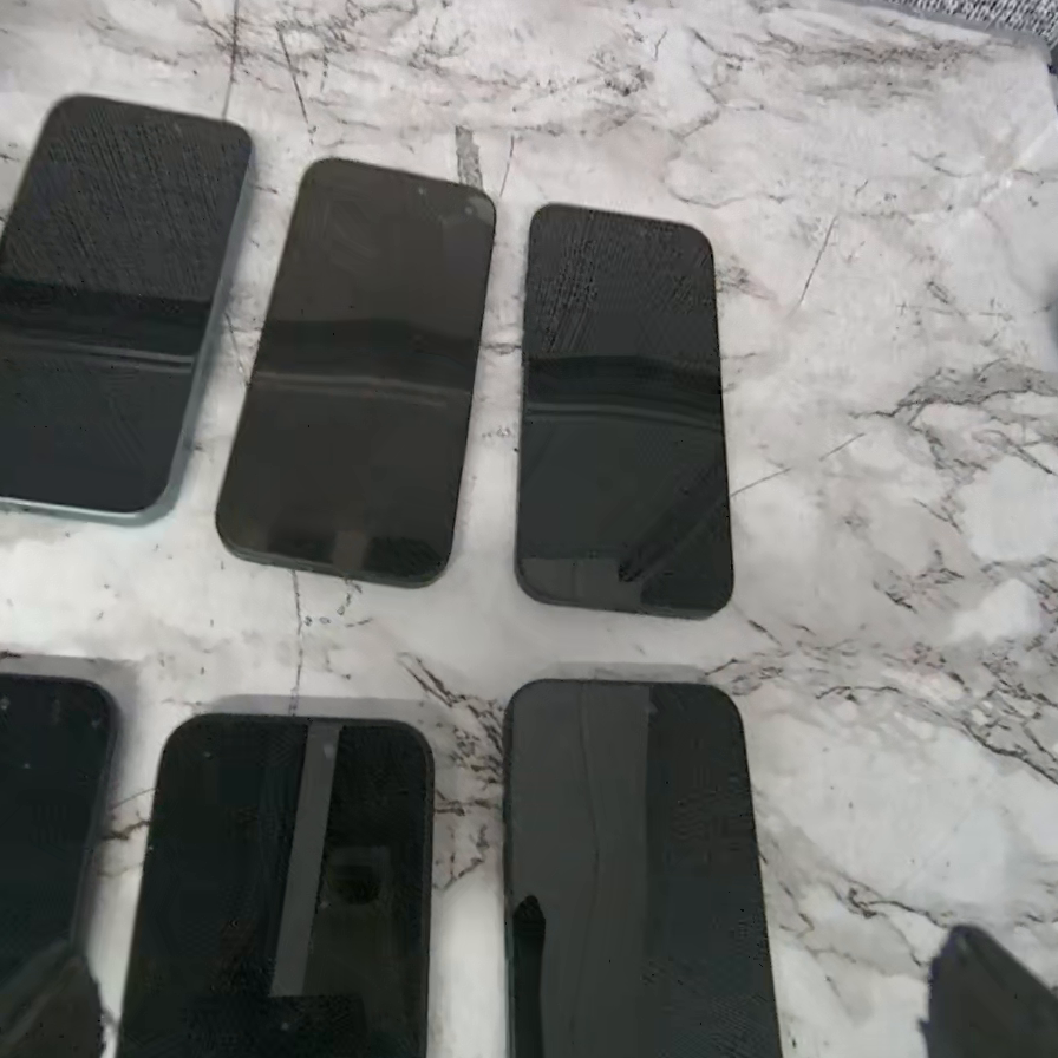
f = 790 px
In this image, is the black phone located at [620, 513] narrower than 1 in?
no
